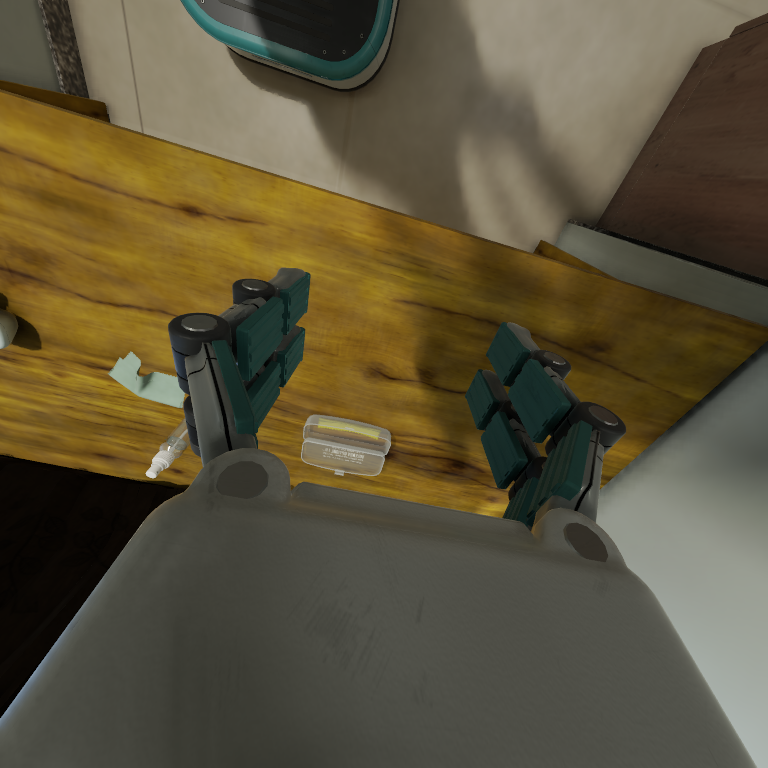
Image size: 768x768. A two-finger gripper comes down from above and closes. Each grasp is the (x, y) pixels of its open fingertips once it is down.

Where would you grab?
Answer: [[146, 445], [181, 471]]

